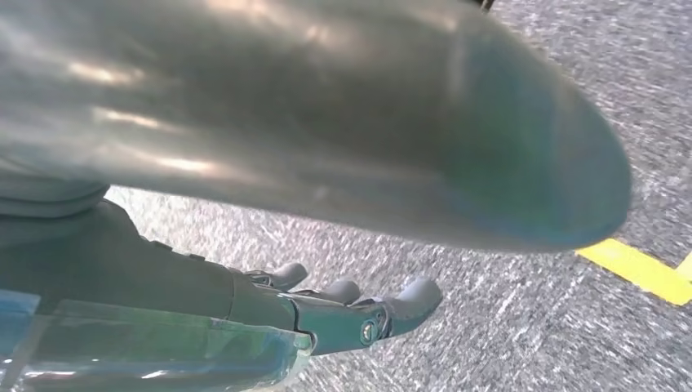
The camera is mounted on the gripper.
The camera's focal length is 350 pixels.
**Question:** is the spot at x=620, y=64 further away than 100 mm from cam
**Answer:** yes

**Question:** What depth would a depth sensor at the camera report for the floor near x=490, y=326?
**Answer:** 356 mm

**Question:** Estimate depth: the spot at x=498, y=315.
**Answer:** 356 mm

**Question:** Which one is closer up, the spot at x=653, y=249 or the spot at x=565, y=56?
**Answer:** the spot at x=653, y=249

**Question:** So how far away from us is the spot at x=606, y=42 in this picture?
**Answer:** 352 mm

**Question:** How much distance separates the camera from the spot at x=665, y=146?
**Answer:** 319 mm

